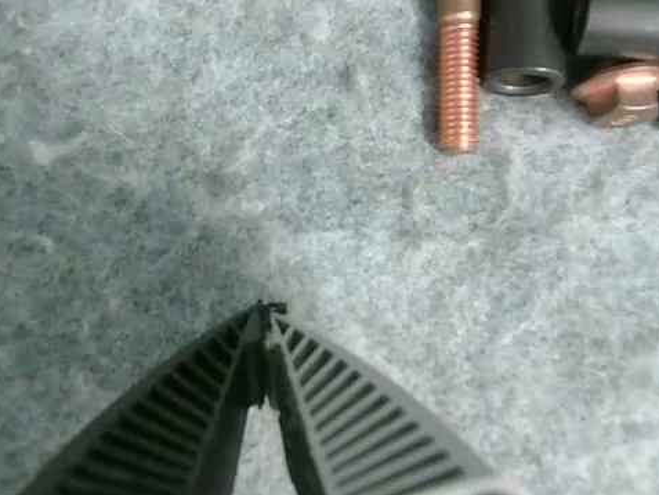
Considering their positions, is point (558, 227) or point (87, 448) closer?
point (87, 448)

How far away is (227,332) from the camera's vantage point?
0.394ft

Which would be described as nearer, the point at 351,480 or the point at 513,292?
the point at 351,480

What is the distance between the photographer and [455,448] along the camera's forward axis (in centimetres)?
9.0

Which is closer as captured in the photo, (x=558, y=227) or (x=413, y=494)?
(x=413, y=494)

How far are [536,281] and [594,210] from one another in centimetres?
2.0

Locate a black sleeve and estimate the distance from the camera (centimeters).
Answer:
(522,4), 13.2 centimeters

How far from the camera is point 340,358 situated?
0.359 feet

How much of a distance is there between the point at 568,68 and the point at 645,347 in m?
0.063

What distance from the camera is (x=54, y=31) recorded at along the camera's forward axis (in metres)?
0.128

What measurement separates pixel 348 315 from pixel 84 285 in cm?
5.5

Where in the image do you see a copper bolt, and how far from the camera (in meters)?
[459,25], 0.134 meters

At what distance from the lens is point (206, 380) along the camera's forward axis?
106 millimetres

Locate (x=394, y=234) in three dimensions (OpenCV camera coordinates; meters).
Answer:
(0.014, -0.003, 0.135)

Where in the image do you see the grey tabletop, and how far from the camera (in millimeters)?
(68, 108), 128 millimeters

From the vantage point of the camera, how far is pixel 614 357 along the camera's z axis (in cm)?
13.8

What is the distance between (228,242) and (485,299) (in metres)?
0.056

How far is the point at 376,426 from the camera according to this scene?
0.310 ft

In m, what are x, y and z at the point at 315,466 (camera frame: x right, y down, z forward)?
(-0.002, 0.031, 0.088)

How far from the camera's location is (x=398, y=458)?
0.290 ft
